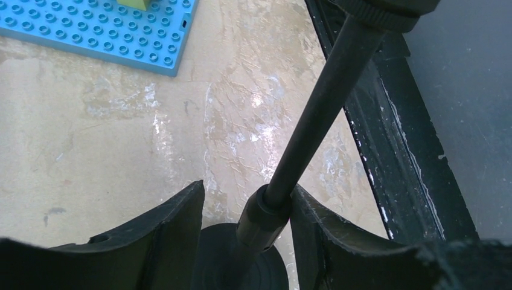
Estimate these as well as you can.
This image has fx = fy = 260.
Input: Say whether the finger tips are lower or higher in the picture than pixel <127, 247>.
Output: higher
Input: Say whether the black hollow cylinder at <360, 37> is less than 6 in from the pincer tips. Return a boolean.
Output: true
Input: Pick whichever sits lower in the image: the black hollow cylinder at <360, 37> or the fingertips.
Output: the fingertips
